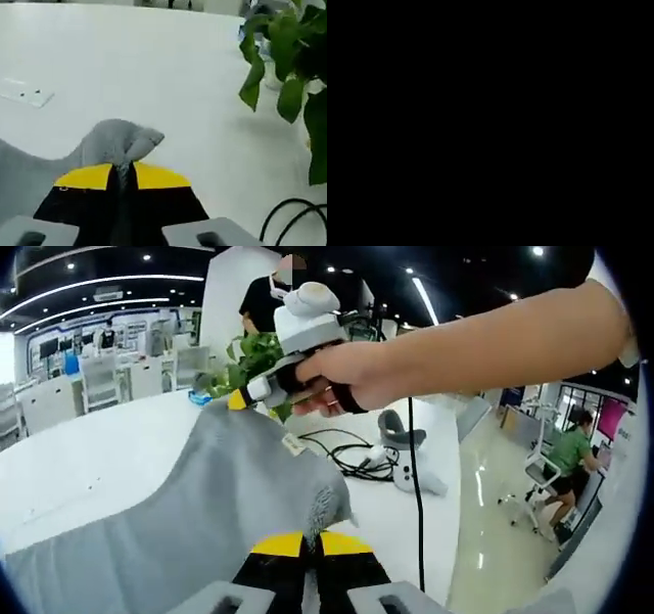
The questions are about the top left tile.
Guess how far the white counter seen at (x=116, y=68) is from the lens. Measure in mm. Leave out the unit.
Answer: 498
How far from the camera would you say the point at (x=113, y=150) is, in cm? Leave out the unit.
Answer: 13.3
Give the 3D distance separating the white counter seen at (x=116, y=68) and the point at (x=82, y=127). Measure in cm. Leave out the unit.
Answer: 18.8
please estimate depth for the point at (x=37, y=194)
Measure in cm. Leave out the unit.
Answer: 27.0
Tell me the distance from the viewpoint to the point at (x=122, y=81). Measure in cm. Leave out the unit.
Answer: 46.4
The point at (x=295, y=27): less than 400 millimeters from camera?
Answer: yep
